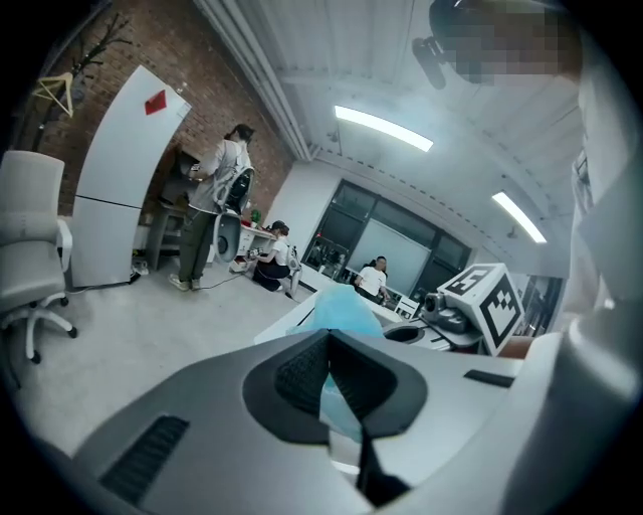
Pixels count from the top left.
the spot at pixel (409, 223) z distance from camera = 3.10 m
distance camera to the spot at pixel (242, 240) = 2.07 m
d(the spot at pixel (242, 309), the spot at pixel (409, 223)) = 3.45 m
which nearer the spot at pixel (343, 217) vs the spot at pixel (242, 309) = the spot at pixel (242, 309)
